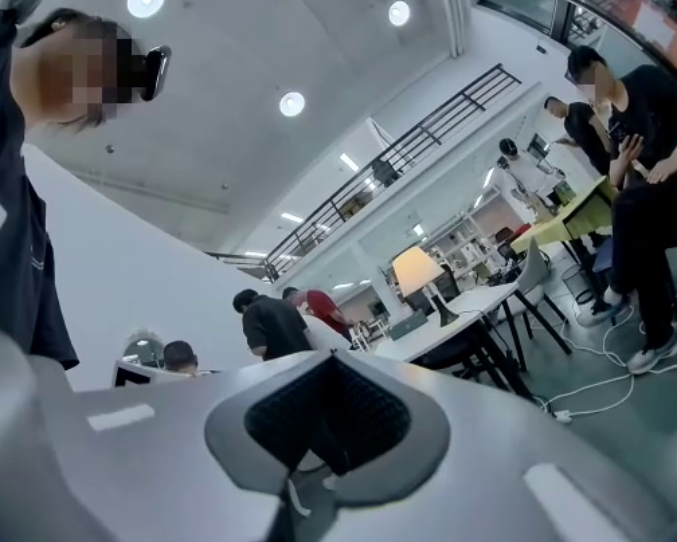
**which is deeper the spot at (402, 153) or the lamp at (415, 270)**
spot at (402, 153)

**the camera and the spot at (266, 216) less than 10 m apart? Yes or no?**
Yes

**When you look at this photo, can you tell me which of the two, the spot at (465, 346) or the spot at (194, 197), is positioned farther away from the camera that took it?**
spot at (194, 197)

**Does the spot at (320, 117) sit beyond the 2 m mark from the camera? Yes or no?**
Yes

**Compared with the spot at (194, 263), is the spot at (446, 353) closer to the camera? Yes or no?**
Yes

